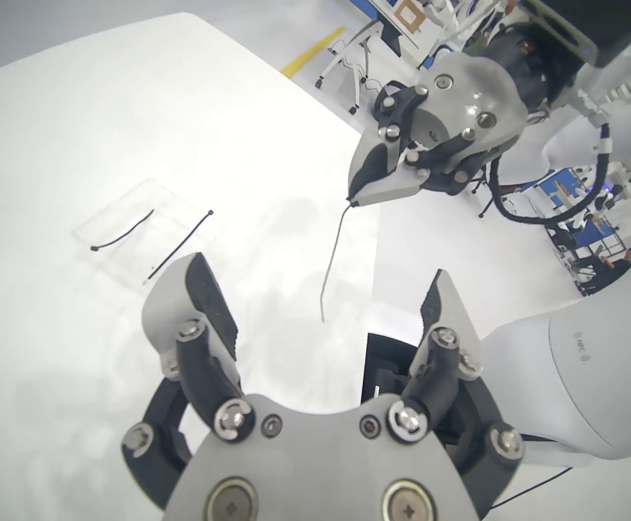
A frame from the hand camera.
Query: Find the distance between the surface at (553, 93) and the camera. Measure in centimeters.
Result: approx. 13.6 cm
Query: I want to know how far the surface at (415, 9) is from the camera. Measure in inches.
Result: approx. 62.5 in
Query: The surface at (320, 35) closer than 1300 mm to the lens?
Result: no
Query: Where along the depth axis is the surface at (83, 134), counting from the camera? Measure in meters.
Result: approx. 0.264 m
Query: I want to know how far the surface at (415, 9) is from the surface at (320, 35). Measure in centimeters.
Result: approx. 142.5 cm
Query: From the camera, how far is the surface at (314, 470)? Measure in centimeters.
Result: approx. 4.9 cm
